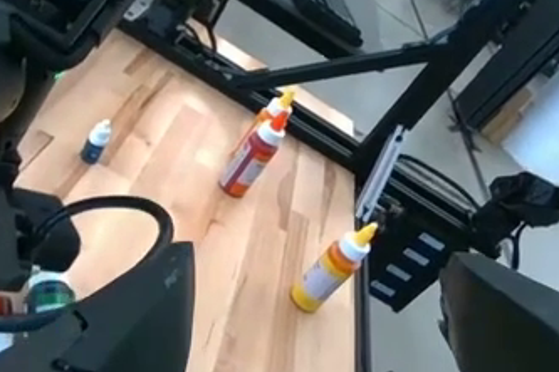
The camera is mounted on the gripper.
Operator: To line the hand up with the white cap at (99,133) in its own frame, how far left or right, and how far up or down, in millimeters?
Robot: left 177 millimeters, down 81 millimeters
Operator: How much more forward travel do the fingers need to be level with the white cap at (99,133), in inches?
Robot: approx. 15.7 inches
